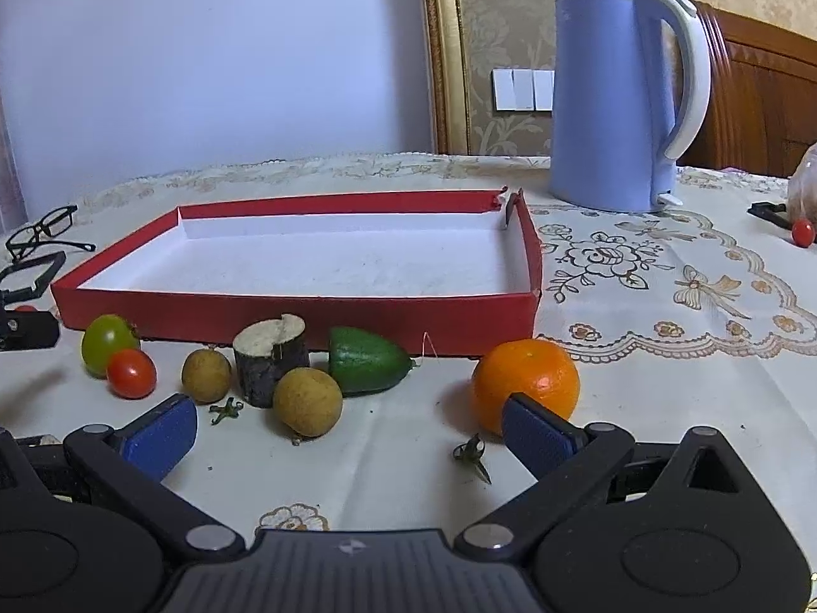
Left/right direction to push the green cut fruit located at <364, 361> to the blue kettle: right.
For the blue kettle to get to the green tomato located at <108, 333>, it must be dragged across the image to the left.
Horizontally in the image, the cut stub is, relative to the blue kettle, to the left.
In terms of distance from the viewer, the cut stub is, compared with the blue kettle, closer.
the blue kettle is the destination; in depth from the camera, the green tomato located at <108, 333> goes farther
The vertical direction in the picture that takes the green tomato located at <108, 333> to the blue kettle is up.
